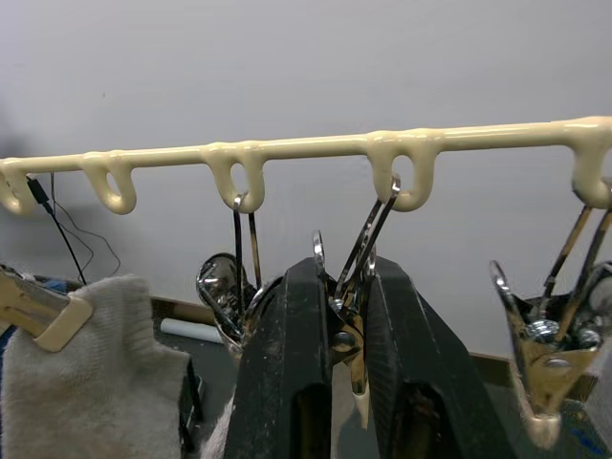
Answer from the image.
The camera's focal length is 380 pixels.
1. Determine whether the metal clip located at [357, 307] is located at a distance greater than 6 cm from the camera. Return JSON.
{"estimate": true}
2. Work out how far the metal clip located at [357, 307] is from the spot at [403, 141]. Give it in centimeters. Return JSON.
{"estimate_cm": 4.1}
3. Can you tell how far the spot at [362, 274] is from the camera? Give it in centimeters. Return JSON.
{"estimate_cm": 9.0}
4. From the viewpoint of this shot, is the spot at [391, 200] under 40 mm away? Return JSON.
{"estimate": false}
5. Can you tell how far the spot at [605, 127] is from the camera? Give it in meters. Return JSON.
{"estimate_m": 0.077}
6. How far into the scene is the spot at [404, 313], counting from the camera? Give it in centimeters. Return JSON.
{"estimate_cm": 7.3}
